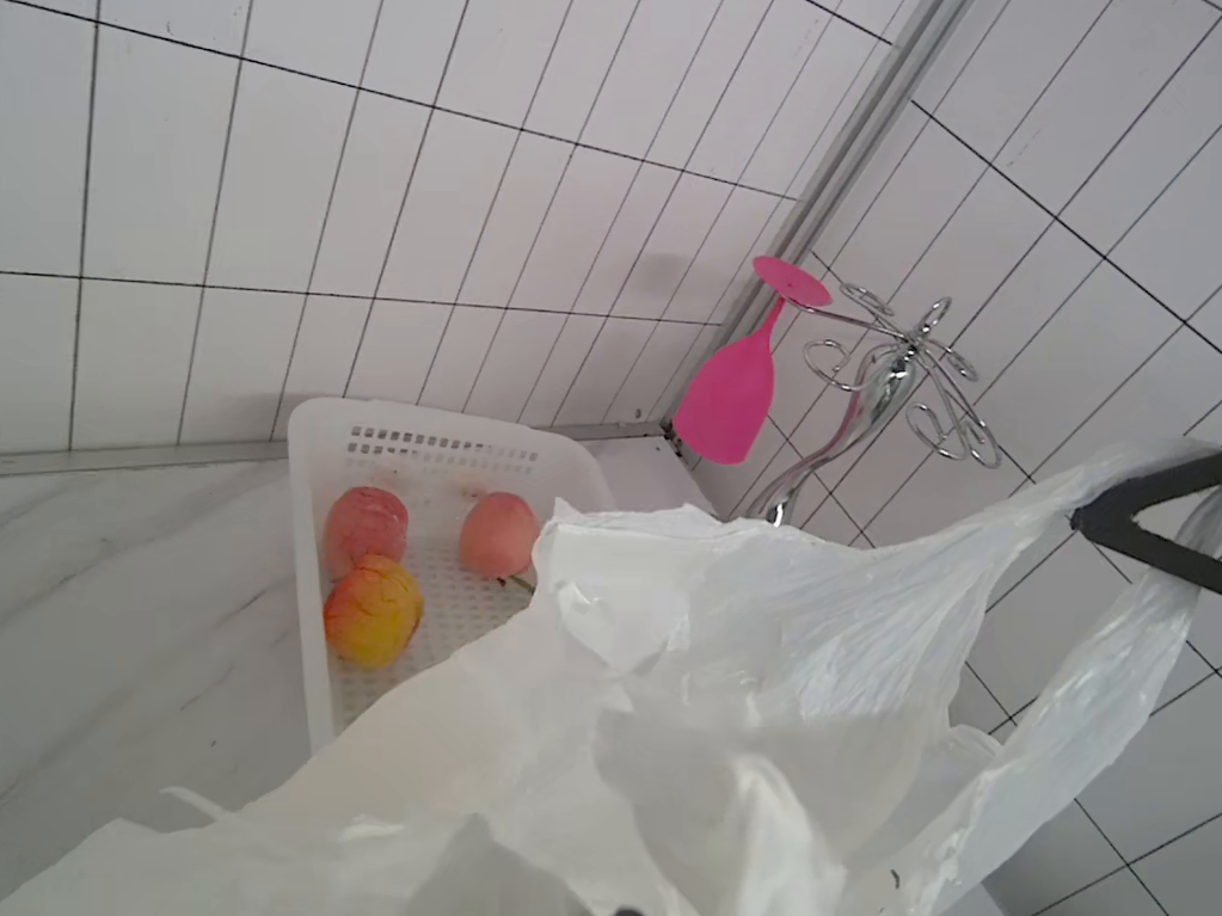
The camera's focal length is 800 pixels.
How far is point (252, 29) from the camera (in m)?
0.49
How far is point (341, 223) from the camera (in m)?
0.61
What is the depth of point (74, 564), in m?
0.54
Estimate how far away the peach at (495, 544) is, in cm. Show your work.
Actual span ≈ 6.9 cm
Edge pixels: (487, 577), (510, 493)
Span in pixels = sqrt((510 - 487)^2 + (577 - 493)^2) = 87 px
Depth = focal length * actual span / span in pixels = 800 * 6.9 / 87 = 63.4 cm
